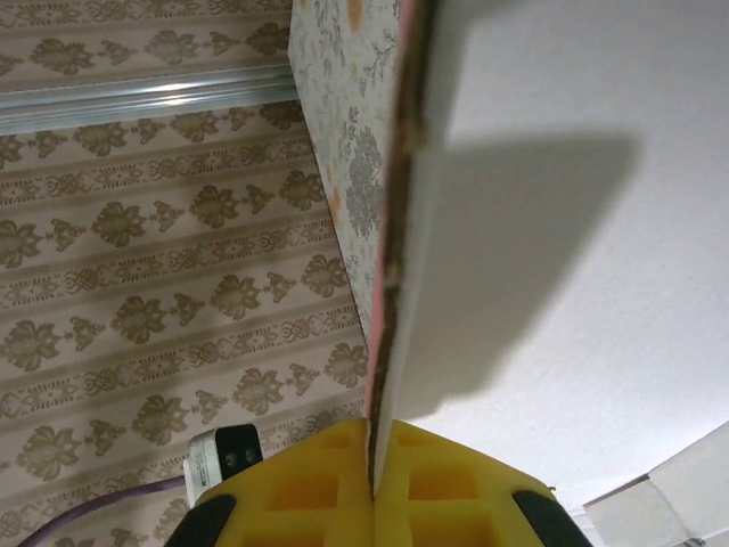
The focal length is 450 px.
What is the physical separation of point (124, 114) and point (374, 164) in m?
0.457

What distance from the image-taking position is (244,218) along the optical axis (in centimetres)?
68.1

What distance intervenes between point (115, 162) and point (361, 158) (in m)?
0.419

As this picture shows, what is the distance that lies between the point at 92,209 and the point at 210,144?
19.3 cm

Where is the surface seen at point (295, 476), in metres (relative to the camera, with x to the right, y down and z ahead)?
(-0.012, 0.033, 0.071)

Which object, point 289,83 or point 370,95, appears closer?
point 370,95

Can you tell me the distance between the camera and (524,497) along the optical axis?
0.200 feet

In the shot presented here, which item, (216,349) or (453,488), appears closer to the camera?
(453,488)

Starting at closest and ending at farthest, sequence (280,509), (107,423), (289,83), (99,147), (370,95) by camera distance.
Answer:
(280,509)
(370,95)
(107,423)
(99,147)
(289,83)

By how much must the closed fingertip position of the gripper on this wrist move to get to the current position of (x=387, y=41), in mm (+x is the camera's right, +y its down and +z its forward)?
(14, -209, 238)

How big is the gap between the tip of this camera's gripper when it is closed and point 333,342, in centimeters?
59.2

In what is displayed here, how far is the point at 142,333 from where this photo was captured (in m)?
0.618

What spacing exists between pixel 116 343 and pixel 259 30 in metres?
0.478

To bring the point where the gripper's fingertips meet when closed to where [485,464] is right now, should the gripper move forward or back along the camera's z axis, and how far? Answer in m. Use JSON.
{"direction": "back", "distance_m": 0.023}

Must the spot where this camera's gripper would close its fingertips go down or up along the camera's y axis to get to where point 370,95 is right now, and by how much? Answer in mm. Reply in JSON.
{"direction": "up", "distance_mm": 191}

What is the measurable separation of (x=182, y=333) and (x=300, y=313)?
0.553 feet

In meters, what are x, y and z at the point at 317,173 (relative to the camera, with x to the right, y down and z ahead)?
(-0.082, -0.161, 0.722)

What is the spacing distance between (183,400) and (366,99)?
18.50 inches

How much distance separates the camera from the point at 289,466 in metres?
0.072

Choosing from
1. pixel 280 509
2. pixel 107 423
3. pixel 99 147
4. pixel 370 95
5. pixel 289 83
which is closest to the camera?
pixel 280 509

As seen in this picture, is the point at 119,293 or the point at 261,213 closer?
the point at 119,293

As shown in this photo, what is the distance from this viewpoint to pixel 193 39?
1.969 feet

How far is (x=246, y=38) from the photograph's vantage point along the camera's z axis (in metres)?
0.625

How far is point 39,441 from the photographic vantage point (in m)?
0.565

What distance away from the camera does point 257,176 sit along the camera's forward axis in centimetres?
69.8

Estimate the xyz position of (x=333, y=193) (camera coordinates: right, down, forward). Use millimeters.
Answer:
(-46, -107, 594)

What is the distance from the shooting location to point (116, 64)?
1.984 feet
